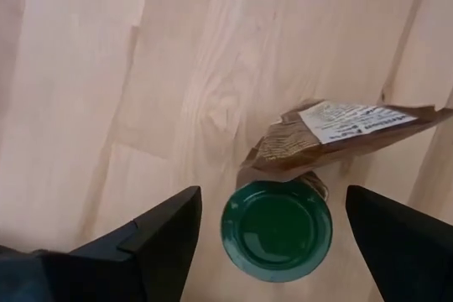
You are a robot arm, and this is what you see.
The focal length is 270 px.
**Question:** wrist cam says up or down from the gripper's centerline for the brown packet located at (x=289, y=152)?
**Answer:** up

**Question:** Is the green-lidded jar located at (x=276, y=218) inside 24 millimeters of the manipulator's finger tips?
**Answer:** yes

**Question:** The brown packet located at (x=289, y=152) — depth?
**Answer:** 105 millimeters

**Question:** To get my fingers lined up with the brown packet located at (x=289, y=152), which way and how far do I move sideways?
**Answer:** right by 7 millimeters

